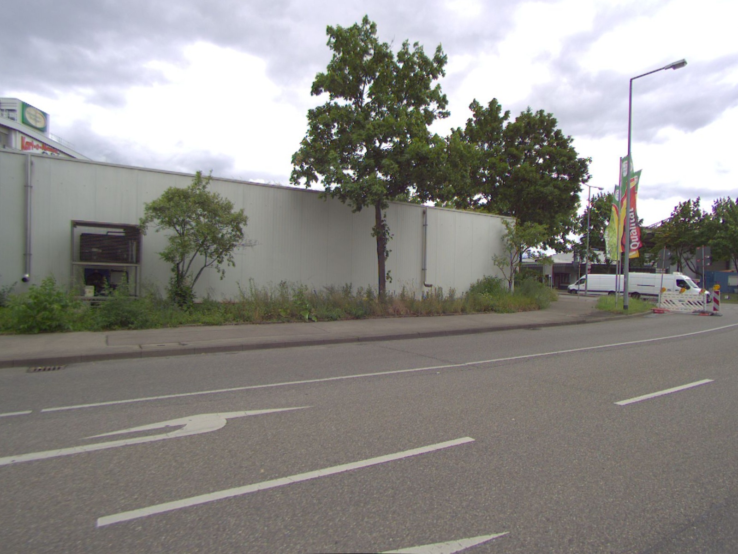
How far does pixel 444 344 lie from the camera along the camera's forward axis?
10834 mm

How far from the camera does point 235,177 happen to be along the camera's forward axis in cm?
1620

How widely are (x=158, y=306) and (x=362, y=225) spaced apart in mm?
8999

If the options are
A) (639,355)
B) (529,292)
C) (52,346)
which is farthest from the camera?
(529,292)

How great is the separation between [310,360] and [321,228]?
33.9 ft

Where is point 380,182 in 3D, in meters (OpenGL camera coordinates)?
(0.36, 2.83, -14.14)

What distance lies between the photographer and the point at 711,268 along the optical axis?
217 ft

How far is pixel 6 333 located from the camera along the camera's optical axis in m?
9.59

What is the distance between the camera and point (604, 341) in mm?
11764

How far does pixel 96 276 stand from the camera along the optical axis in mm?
13209

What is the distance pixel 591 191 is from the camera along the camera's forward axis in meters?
66.3

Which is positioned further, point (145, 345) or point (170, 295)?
point (170, 295)

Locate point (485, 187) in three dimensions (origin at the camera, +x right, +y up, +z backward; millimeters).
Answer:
(6392, 4709, -25032)

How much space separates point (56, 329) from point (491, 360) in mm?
9698

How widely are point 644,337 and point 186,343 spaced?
476 inches

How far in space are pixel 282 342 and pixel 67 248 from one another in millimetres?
6600

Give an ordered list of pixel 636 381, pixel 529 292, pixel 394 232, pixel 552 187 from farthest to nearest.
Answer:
pixel 552 187
pixel 529 292
pixel 394 232
pixel 636 381

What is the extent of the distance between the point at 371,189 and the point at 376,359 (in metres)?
6.53

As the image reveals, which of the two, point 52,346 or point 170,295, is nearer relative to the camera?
point 52,346

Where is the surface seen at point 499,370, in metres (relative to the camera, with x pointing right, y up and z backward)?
(2.26, -1.55, -7.85)

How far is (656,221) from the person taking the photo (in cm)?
6207

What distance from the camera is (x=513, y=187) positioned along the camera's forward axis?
80.9 ft

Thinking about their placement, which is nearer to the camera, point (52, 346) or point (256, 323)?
point (52, 346)
